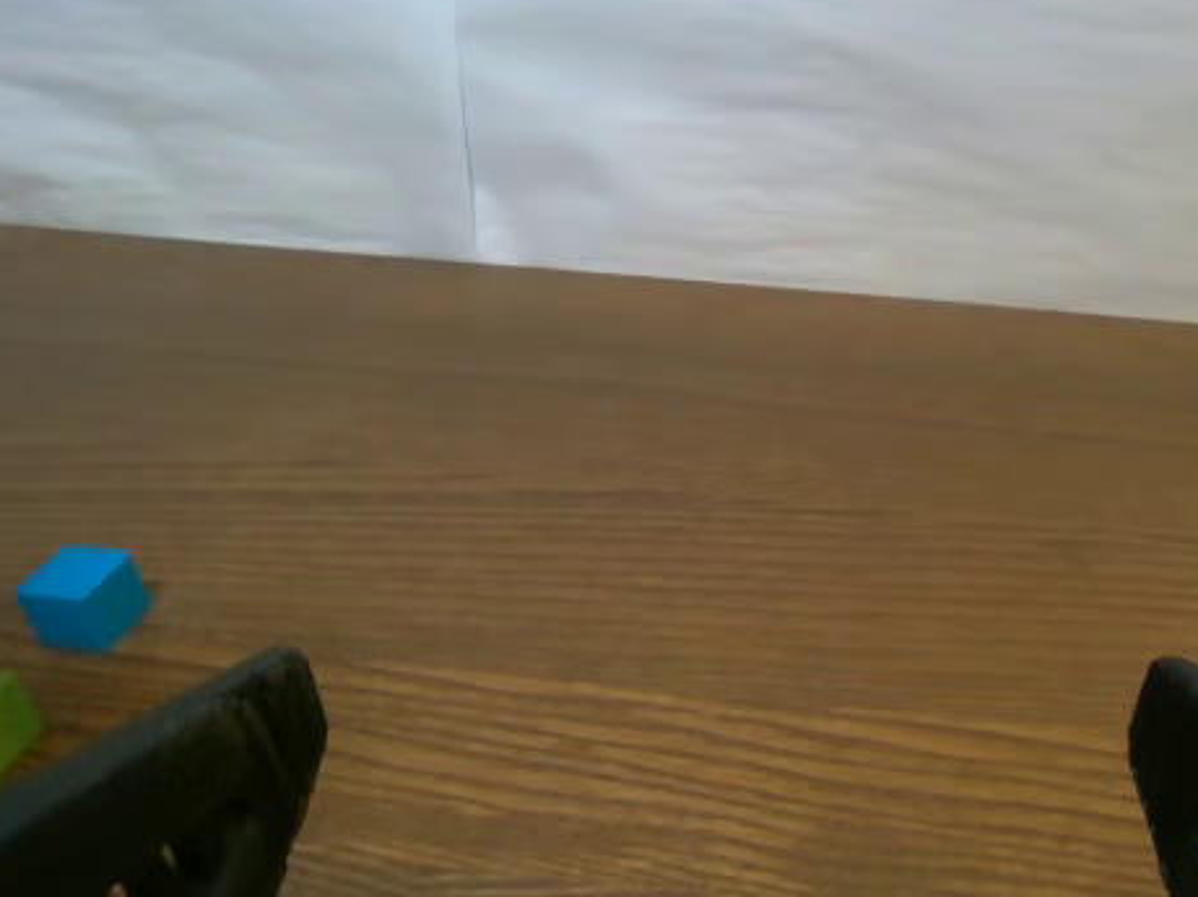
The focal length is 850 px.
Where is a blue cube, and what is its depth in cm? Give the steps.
Position in the image: (84, 599)
Opposite edges: (84, 547), (84, 651)
Apparent size = 651 - 547 = 104 px
True size ~ 3.9 cm
Distance = focal length * true size / apparent size = 850 * 3.9 / 104 = 31.9 cm
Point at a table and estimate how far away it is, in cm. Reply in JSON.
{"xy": [804, 484], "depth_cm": 42.6}
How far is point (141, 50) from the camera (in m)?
0.586
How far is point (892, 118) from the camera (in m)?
0.564
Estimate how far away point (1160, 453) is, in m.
0.467
